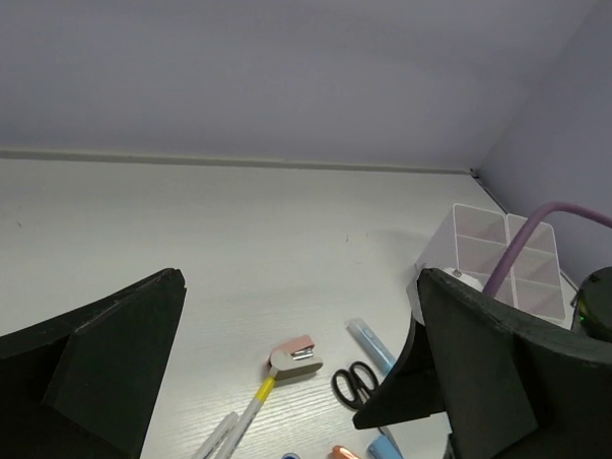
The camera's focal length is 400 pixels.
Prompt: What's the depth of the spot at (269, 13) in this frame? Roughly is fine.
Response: 0.60 meters

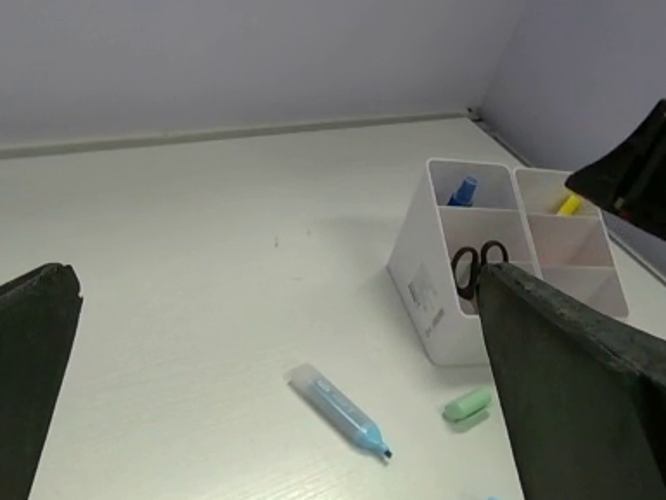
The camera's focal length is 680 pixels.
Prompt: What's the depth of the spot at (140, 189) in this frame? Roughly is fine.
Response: 0.71 meters

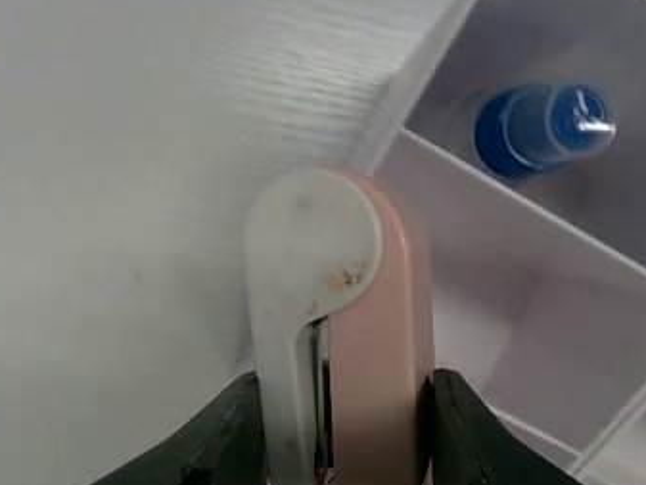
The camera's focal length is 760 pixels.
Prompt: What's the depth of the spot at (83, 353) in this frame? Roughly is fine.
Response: 0.28 meters

